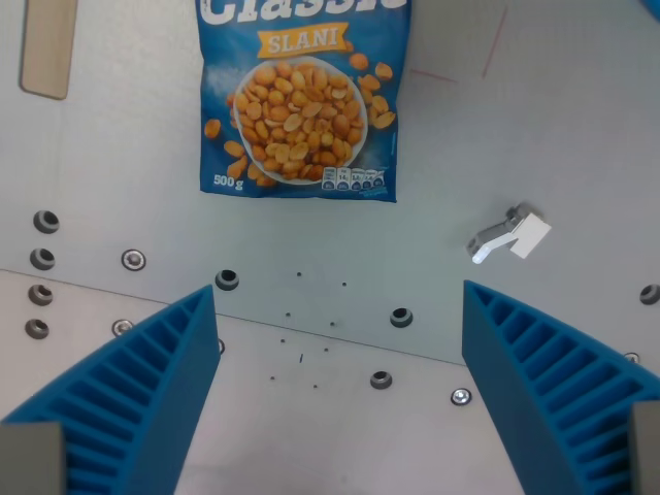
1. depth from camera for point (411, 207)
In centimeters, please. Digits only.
59.8
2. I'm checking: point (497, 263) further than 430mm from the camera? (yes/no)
yes
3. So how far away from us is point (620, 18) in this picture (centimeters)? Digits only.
52.3
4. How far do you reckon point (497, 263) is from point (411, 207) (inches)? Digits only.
4.4
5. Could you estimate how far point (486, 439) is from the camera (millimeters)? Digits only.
747
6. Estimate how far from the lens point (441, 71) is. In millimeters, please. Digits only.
535
